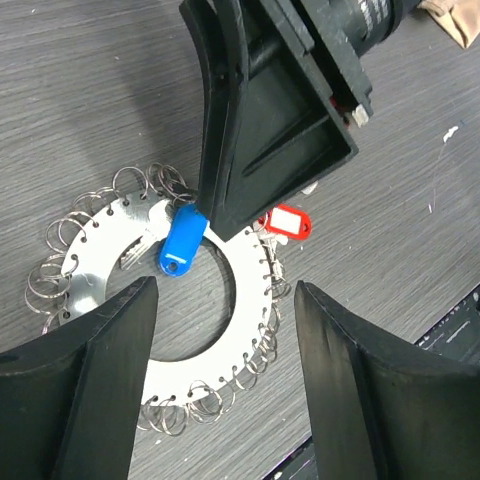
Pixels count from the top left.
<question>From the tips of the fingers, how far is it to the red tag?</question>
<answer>around 0.160 m</answer>
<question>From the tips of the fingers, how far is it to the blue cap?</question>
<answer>around 0.107 m</answer>
